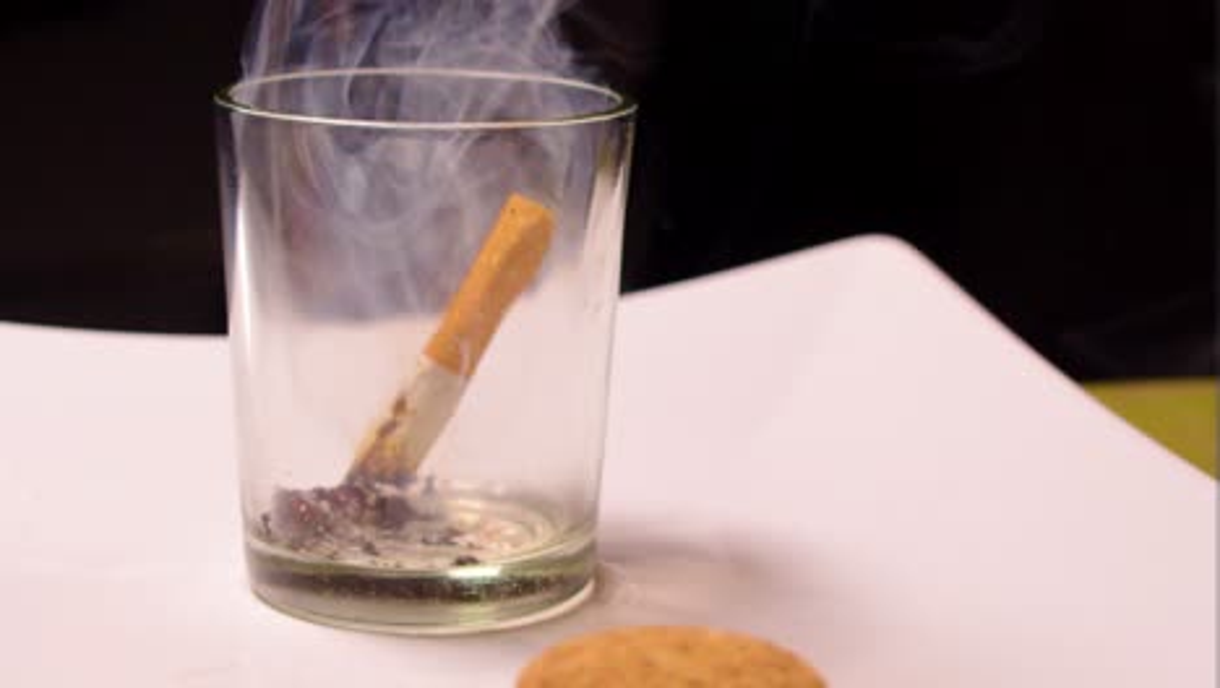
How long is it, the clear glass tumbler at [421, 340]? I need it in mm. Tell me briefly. Approximately 90 millimeters.
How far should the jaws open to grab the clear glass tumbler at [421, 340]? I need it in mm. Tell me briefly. About 60 millimeters across.
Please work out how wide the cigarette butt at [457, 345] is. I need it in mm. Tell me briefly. 8 millimeters or so.
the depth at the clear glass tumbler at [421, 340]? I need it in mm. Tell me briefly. Somewhere near 502 millimeters.
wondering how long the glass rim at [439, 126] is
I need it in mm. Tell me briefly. Somewhere around 67 millimeters.
